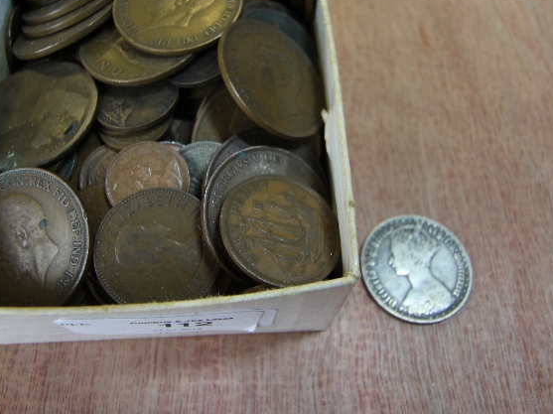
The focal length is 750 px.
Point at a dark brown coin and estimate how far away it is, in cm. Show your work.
Location: (23, 240)
Edge pixels: (2, 305), (45, 171)
Apparent size = sqrt((45 - 2)^2 + (305 - 171)^2) = 141 px
Physical size ≈ 3.1 cm
Depth = focal length * physical size / apparent size = 750 * 3.1 / 141 = 16.5 cm
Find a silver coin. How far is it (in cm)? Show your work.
Location: (416, 269)
Edge pixels: (370, 232), (462, 305)
Apparent size = sqrt((462 - 370)^2 + (305 - 232)^2) = 117 px
Physical size ≈ 3.1 cm
Depth = focal length * physical size / apparent size = 750 * 3.1 / 117 = 19.9 cm
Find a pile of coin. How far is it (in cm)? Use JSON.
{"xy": [152, 126], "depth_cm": 19.0}
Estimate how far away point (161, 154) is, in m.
0.183
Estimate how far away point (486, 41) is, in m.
0.242
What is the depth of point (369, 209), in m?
0.205
